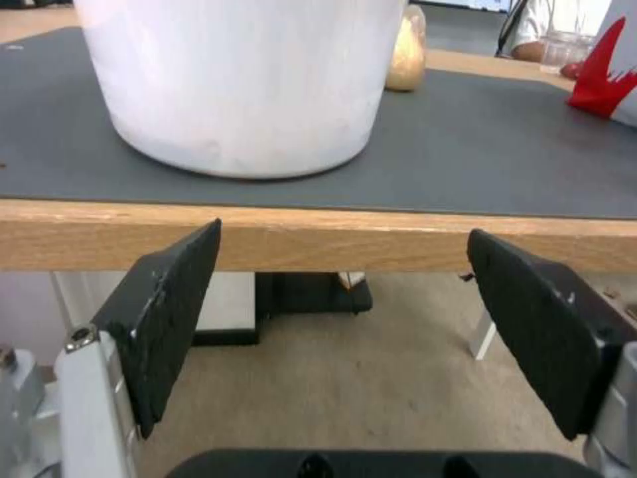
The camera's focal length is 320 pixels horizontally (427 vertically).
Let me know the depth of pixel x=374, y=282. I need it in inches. 55.9 in
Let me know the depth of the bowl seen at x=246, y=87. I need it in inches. 6.8 in
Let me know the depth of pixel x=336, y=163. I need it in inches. 8.6 in
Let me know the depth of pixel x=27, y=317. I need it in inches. 35.4 in
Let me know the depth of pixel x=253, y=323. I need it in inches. 43.6 in
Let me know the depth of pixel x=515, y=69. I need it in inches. 27.3 in
